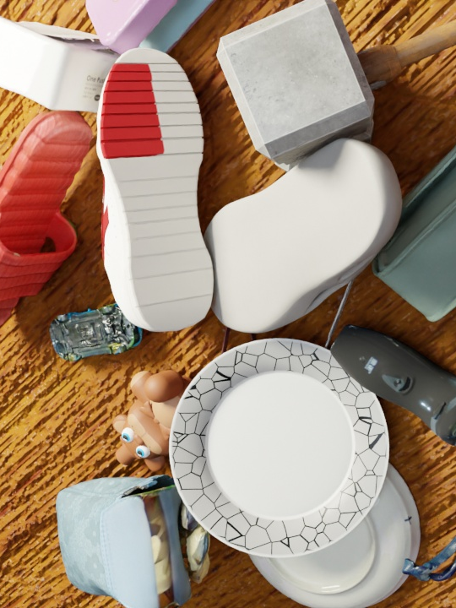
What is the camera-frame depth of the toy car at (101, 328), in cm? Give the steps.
Edge pixels: (53, 347), (141, 328)
True size across the line of sight ≈ 8.8 cm
Apparent size = sqrt((141 - 53)^2 + (347 - 328)^2) = 90 px
Focal length ≈ 770 px
Depth = focal length * true size / apparent size = 770 * 8.8 / 90 = 75.3 cm
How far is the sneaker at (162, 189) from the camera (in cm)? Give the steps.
Edge pixels: (142, 48), (162, 332)
True size across the line of sight ≈ 25.0 cm
Apparent size = sqrt((162 - 142)^2 + (332 - 48)^2) = 285 px
Depth = focal length * true size / apparent size = 770 * 25.0 / 285 = 67.5 cm
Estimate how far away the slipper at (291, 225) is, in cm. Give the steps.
Edge pixels: (212, 302), (400, 188)
True size across the line of sight ≈ 17.4 cm
Apparent size = sqrt((400 - 212)^2 + (302 - 188)^2) = 220 px
Depth = focal length * true size / apparent size = 770 * 17.4 / 220 = 60.9 cm
